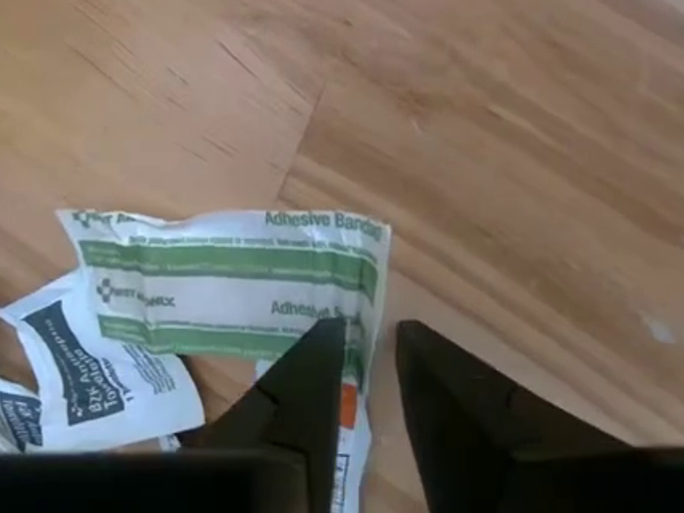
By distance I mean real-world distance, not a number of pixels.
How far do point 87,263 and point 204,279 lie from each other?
0.114ft

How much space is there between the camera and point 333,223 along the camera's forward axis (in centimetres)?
10.5

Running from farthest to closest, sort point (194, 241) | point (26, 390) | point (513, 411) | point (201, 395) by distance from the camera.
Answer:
point (26, 390) → point (201, 395) → point (194, 241) → point (513, 411)

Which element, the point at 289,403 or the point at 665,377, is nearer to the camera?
the point at 289,403

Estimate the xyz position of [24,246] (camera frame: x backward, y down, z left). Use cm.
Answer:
(-13.7, -0.3, 8.6)

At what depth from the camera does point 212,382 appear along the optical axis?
13.5 cm

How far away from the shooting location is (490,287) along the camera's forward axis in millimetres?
100

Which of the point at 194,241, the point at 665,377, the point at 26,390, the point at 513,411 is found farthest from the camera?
the point at 26,390

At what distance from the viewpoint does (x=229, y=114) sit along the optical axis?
10.3 centimetres

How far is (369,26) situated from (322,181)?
3.0 cm

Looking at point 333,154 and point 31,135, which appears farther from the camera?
point 31,135

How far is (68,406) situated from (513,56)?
150 mm

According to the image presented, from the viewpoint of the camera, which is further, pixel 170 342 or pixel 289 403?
pixel 170 342

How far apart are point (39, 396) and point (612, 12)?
17.7 cm

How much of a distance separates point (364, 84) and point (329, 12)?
1.3cm

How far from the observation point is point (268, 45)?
0.094 meters

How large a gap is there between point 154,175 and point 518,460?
0.304 feet

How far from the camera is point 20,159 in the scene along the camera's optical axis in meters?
0.125

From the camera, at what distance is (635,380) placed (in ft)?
0.323

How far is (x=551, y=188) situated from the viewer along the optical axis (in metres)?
0.089

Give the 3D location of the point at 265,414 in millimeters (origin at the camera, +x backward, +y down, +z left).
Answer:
(-66, 20, 10)

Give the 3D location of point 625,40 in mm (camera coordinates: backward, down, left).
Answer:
(-77, -32, -42)

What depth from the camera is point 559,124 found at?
0.278ft
